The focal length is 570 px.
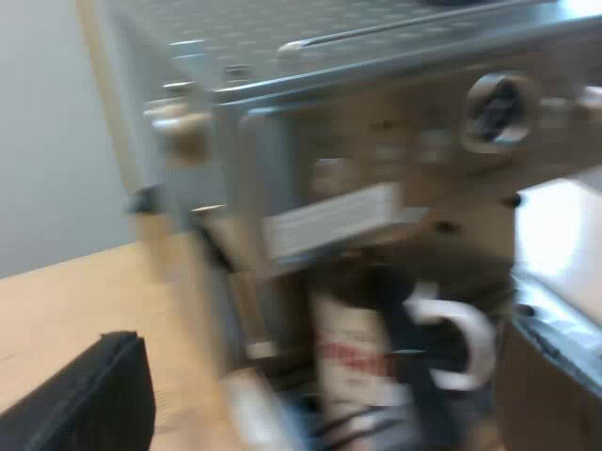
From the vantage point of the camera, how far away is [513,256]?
1.818 ft

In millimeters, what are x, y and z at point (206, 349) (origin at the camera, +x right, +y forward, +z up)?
(-85, 477, -92)

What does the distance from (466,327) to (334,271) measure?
0.320ft

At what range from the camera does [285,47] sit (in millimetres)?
253

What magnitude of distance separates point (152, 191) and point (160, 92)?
0.28 metres

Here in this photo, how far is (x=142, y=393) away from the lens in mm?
113

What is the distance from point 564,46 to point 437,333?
0.837ft

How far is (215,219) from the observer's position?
0.997 feet

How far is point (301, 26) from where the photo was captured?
31.3 cm

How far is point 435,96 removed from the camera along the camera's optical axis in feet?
0.92

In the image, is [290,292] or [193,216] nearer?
[193,216]

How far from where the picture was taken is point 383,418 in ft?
1.36

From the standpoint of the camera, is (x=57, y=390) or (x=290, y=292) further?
(x=290, y=292)

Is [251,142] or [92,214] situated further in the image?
[92,214]

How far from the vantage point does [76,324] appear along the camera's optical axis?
1.926 ft

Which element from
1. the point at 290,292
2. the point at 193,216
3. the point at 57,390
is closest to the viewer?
the point at 57,390

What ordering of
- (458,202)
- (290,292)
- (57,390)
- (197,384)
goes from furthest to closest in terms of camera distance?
1. (197,384)
2. (290,292)
3. (458,202)
4. (57,390)

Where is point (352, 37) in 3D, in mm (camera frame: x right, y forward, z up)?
(21, 274, 97)

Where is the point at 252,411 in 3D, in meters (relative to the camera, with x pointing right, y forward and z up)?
(-0.042, 0.429, -0.129)

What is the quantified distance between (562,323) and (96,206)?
0.65m

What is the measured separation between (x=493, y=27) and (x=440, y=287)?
0.910ft

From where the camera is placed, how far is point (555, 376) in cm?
9.4

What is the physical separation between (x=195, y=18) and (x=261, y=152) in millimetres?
144
